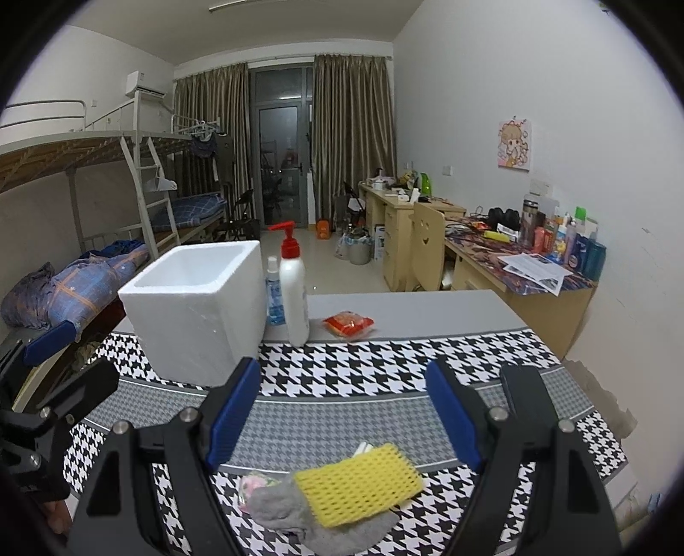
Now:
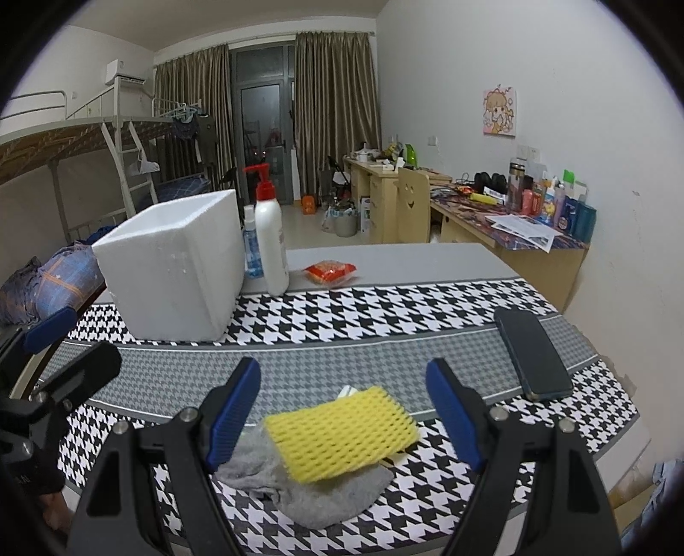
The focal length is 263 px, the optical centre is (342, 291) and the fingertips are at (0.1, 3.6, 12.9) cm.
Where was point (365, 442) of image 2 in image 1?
[378, 493]
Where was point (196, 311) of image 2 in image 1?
[224, 364]
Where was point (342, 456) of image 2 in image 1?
[359, 505]
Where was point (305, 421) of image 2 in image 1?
[329, 476]
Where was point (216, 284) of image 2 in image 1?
[242, 338]
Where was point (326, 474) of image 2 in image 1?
[346, 520]
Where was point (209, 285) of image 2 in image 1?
[236, 340]
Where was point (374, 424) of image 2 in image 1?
[387, 479]
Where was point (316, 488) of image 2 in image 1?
[335, 529]
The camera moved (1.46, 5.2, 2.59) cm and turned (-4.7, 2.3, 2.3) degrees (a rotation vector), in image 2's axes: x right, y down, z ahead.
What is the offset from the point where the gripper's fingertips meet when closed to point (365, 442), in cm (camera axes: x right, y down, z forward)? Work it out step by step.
In image 1: (378, 493)
Lens distortion: too large to triangulate
Depth ≈ 16.8 cm
Right of the camera ≈ 1.7 cm
Down from the camera ≈ 10.9 cm
From the fingertips = (right, down, depth) - fingertips = (1.7, 10.9, 16.8) - (0.1, 3.6, 12.9) = (1.6, 7.3, 3.9) cm
If I closed now, would that point be between the fingertips? no
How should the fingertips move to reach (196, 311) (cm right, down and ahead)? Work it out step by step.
In image 1: (224, 364)
Lens distortion: too large to triangulate
Depth ≈ 28.4 cm
Right of the camera ≈ -17.8 cm
Down from the camera ≈ 2.4 cm
From the fingertips = (right, down, depth) - fingertips = (-17.8, 2.4, 28.4) - (0.1, 3.6, 12.9) = (-17.9, -1.2, 15.5) cm
If I closed now, would that point be between the fingertips? no
